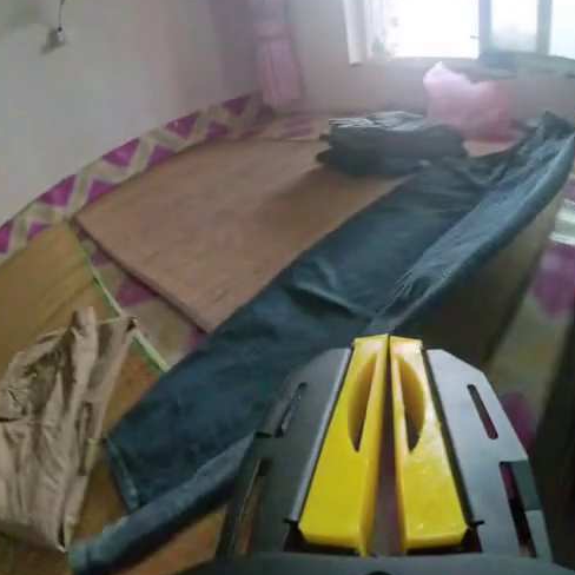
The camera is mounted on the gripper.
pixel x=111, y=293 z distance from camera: 0.81 m
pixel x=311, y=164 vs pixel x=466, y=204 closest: Pixel x=466, y=204
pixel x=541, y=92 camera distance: 1.14 m
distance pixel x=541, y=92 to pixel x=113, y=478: 1.96 m
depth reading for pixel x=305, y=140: 1.44 m
